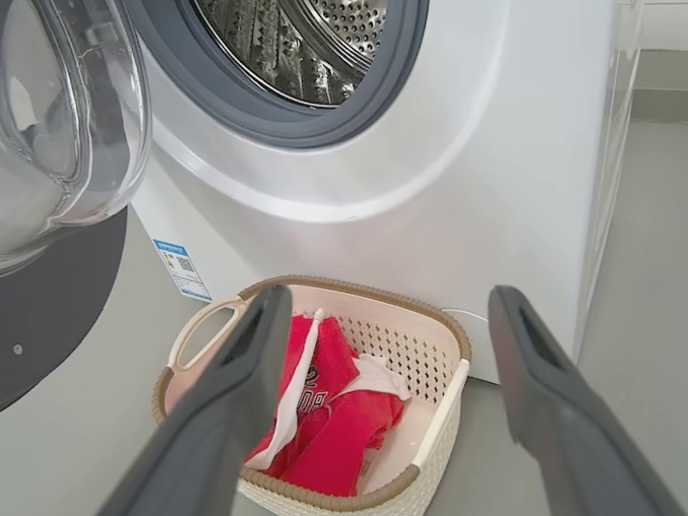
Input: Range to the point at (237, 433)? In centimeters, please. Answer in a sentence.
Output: The point at (237, 433) sits about 7.9 cm away.
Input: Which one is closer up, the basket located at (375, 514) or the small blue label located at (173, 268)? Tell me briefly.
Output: Should be the basket.
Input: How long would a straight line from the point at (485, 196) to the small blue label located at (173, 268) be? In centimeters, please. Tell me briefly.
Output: ~54.0 cm
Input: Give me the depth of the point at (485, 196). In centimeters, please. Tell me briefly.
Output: 42.9 cm, roughly.
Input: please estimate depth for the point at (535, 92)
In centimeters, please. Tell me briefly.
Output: Maybe 35.5 cm.
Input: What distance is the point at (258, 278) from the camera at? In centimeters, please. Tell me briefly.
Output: About 69.0 cm.
